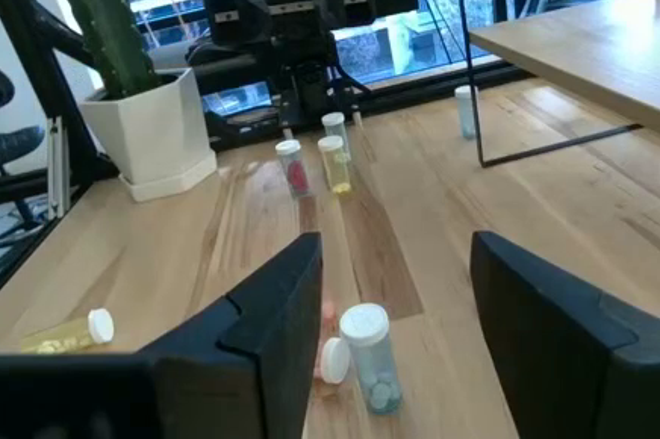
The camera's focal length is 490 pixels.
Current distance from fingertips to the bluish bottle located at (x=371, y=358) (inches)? Approximately 6.8 inches.
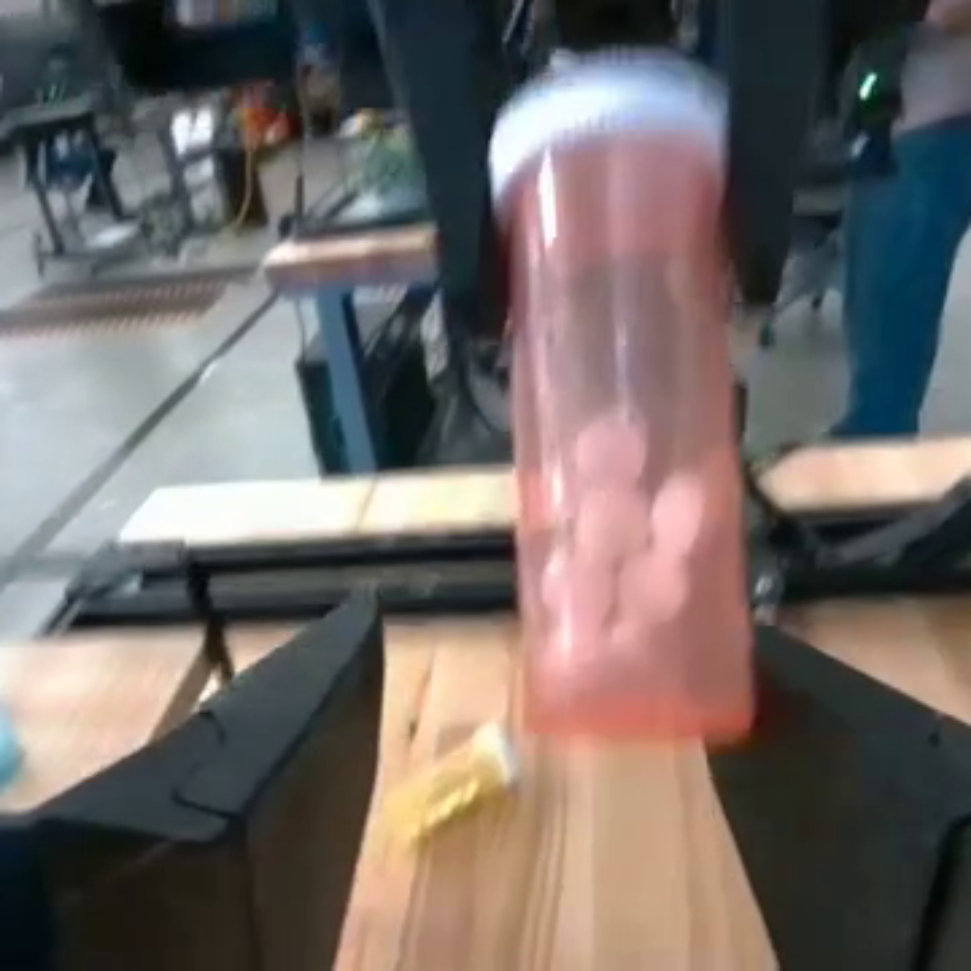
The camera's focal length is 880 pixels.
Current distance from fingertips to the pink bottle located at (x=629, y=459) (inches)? Approximately 1.1 inches.
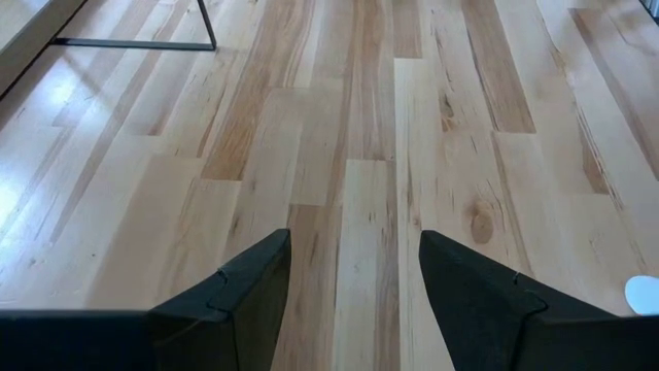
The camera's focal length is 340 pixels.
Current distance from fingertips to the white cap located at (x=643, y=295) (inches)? Approximately 9.6 inches.
